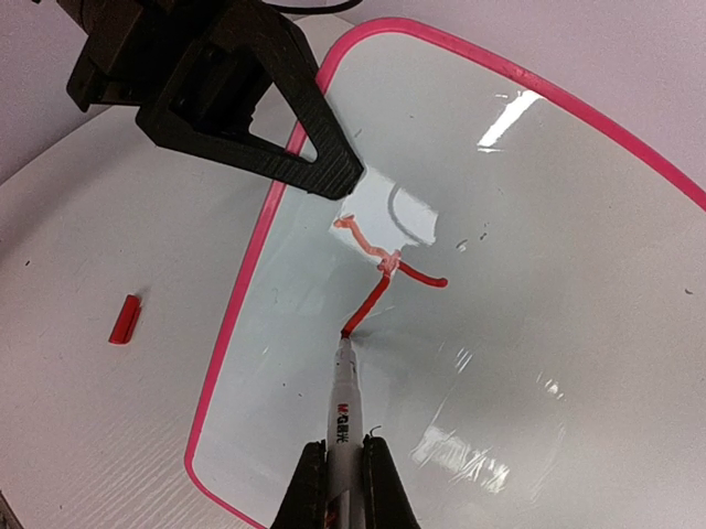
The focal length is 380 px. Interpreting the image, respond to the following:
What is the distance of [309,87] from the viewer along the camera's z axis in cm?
12.3

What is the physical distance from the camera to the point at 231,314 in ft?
0.572

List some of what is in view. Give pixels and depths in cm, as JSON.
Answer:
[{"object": "cap", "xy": [125, 320], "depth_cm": 26.7}, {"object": "white marker", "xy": [343, 405], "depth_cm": 10.9}, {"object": "short red scribble", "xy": [418, 274], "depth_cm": 14.6}, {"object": "red stroke", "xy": [376, 297], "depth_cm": 15.3}]

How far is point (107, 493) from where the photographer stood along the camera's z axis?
20.6cm

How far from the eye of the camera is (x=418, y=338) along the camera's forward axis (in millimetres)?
152

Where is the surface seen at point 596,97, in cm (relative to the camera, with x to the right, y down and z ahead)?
(32.4, -21.7, 38.5)

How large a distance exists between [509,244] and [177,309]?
253mm

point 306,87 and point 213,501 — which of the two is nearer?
point 306,87

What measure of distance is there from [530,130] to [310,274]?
10.3 cm

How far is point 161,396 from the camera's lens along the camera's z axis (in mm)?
251

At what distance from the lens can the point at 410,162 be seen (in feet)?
0.440

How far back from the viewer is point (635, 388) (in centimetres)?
12.8

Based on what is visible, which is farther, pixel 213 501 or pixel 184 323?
pixel 184 323

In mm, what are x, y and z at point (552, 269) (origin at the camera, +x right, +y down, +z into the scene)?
(79, 2, 132)

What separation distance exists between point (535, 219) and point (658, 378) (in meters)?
0.096

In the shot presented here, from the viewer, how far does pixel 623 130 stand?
0.103m

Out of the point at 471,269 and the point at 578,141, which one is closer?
the point at 578,141

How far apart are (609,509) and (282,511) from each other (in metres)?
0.193
